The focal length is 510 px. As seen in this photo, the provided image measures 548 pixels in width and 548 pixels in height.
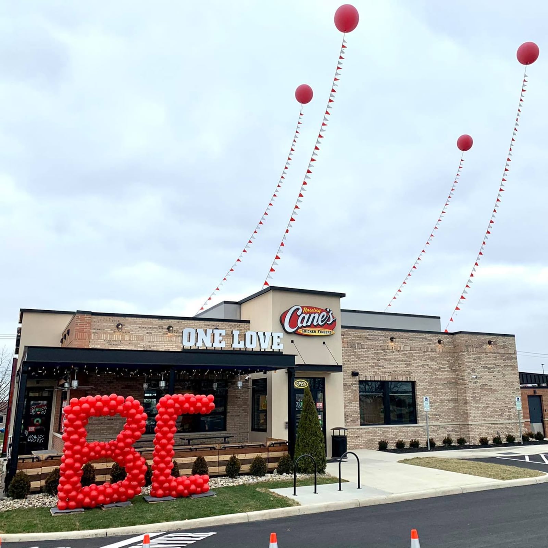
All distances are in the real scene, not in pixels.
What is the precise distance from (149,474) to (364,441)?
1146 cm

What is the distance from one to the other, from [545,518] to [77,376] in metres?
14.6

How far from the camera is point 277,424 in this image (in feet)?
61.7

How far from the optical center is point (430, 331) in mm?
28406

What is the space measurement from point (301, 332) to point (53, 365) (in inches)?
366

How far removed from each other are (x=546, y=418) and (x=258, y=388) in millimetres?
18389

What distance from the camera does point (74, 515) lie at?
10719 mm

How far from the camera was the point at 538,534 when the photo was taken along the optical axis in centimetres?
895

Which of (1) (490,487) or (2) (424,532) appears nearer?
(2) (424,532)

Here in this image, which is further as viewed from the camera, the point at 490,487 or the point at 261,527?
the point at 490,487

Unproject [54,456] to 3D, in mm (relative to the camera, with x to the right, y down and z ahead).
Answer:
(-5685, 4725, 13359)

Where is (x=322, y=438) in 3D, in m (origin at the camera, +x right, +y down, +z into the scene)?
(1.47, 4.98, 15.57)

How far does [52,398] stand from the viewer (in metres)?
21.8

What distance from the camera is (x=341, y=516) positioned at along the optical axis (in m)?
10.8

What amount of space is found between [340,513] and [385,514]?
37.8 inches

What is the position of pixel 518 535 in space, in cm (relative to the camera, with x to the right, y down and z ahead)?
(423, 453, 891)

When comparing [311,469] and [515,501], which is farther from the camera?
[311,469]

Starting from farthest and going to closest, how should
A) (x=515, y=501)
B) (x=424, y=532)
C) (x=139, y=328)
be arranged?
(x=139, y=328), (x=515, y=501), (x=424, y=532)

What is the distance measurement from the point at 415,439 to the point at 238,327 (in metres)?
9.68

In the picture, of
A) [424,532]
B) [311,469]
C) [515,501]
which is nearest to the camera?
[424,532]

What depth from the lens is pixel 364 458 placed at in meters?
19.2

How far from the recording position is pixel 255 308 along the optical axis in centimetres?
2159

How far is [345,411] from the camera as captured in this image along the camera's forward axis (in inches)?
877
